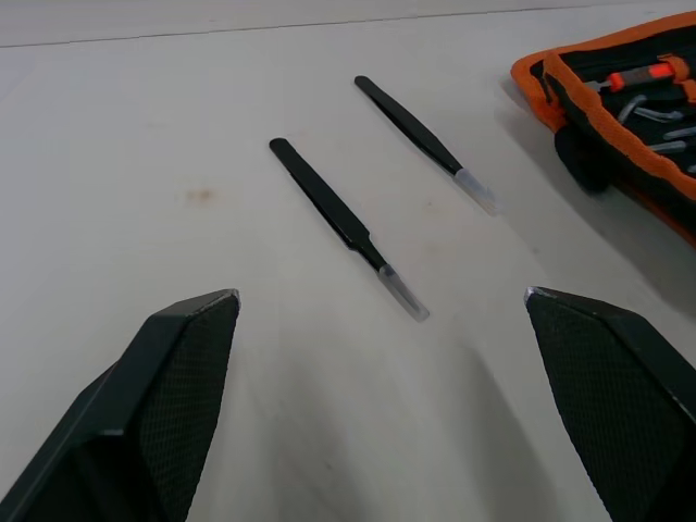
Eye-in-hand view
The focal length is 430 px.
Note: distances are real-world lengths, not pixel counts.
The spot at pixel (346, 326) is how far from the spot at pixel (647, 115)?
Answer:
about 0.19 m
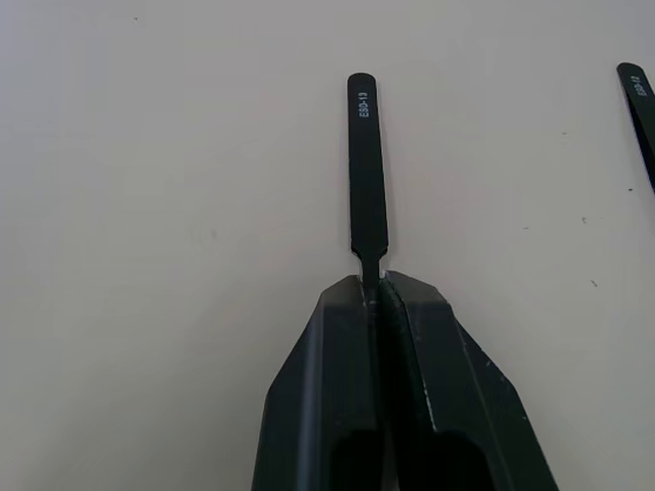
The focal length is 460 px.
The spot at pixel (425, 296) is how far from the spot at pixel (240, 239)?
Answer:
about 0.05 m
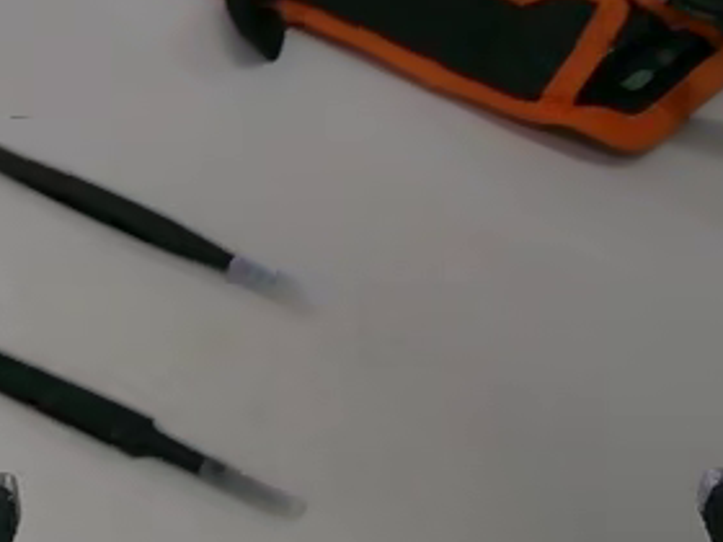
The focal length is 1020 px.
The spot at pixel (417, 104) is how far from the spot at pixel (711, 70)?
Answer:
about 0.09 m
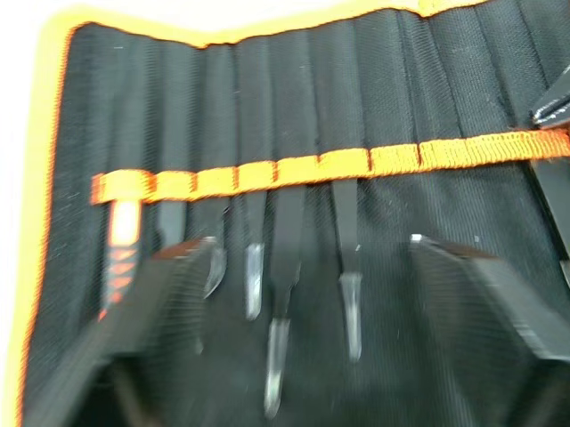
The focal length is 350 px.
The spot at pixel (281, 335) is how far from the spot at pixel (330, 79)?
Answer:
about 0.09 m
